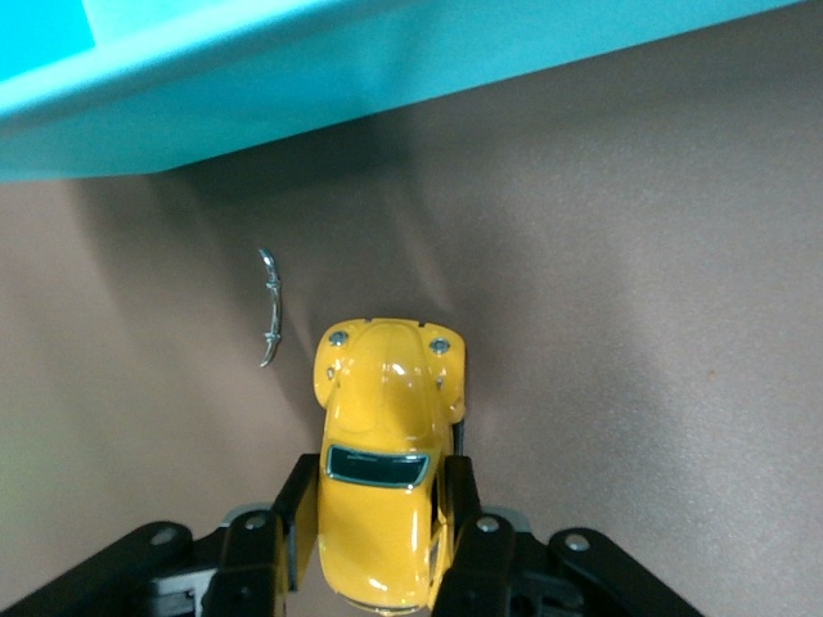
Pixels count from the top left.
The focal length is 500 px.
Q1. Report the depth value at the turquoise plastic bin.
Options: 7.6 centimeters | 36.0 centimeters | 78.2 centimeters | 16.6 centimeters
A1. 7.6 centimeters

